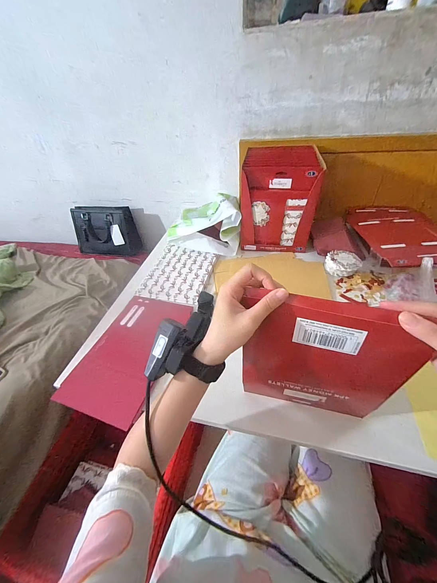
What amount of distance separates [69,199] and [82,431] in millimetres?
974

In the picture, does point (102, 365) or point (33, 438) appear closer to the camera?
point (102, 365)

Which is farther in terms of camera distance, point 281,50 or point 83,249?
point 83,249

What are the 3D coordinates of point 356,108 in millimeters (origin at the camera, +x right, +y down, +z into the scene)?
(404, -535, 674)

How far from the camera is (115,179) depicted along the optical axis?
98.7cm

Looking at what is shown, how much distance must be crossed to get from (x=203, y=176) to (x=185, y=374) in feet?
2.614

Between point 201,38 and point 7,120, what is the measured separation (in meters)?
0.835

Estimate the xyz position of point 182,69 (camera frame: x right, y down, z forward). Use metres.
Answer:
(-0.105, -0.656, 0.681)

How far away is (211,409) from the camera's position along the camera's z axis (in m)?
0.404

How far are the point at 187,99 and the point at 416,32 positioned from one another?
23.69 inches

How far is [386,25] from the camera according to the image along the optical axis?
22.16 inches

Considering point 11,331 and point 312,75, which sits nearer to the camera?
point 312,75

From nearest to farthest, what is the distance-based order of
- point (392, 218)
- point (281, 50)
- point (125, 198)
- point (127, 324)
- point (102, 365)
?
point (102, 365) < point (127, 324) < point (281, 50) < point (392, 218) < point (125, 198)

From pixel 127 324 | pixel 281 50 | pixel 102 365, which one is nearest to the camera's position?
pixel 102 365

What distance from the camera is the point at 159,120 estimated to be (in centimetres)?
79.6

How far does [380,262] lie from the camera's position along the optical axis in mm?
644

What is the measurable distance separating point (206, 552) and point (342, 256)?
0.660m

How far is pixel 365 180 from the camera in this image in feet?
2.452

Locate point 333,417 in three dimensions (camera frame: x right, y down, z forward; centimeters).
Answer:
(19.8, 21.6, 39.6)

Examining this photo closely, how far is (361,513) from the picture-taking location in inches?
15.38

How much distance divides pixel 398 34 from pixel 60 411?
1.291m

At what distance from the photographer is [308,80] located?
649 mm

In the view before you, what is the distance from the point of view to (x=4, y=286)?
2.720 ft
